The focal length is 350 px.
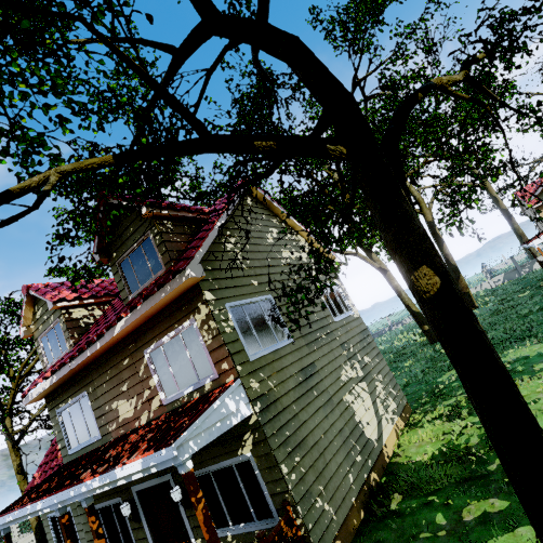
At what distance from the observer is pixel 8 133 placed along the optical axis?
7.03m

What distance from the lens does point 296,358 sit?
353 inches

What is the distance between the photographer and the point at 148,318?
8.41m

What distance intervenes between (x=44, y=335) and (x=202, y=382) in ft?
22.9

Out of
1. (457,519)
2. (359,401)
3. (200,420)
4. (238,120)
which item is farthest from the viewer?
(238,120)

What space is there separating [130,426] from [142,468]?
384 centimetres

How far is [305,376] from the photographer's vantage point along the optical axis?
8832 millimetres

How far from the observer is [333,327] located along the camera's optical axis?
11.5m

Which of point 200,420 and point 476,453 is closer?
point 200,420

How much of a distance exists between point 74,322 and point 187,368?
5075 mm

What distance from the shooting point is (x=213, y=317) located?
7393mm

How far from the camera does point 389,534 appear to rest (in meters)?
6.78

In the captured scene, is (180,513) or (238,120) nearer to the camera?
(180,513)

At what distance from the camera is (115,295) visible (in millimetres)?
12089

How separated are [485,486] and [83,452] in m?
10.3

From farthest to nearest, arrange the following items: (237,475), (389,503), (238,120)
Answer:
1. (238,120)
2. (389,503)
3. (237,475)

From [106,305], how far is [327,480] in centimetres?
875

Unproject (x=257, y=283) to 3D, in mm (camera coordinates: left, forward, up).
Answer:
(378, 9370, -343)

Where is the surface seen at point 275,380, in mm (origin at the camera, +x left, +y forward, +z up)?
(-75, 7875, -2466)

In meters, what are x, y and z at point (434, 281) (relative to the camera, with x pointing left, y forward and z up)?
(-1.44, 3.08, -0.09)

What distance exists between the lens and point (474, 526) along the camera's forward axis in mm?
5942

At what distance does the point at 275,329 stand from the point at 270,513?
3.88m

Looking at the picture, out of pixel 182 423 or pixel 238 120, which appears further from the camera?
pixel 238 120
